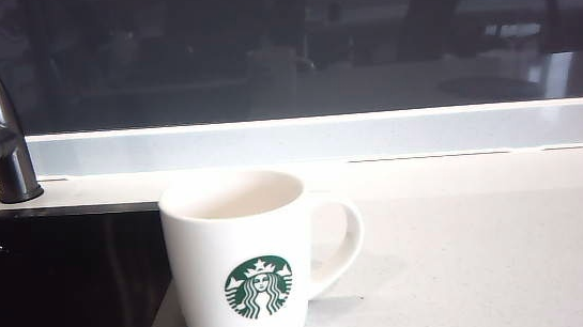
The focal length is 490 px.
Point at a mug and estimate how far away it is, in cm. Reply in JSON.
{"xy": [238, 226], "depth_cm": 24.1}
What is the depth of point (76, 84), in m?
0.59
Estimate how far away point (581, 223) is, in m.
0.40
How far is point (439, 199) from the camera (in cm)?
46.9
